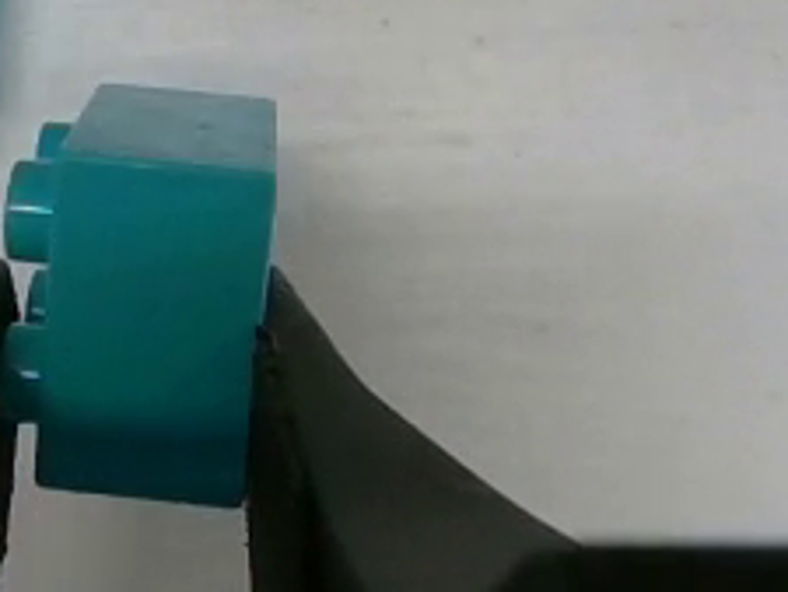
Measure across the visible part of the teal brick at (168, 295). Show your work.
Real span ≈ 2.3 cm
Edges: (32, 282), (265, 305)
Span in the image = √((265 - 32)² + (305 - 282)²) = 234 px
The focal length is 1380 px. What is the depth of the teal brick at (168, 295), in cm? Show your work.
Distance from the camera = focal length · real span / span in the image = 1380 · 2.3 / 234 = 13.6 cm
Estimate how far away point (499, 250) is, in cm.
18.1
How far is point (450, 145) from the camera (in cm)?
17.9
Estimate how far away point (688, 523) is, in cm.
18.5
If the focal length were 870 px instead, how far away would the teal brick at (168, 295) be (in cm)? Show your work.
Distance from the camera = focal length · real span / span in the image = 870 · 2.3 / 234 = 8.6 cm
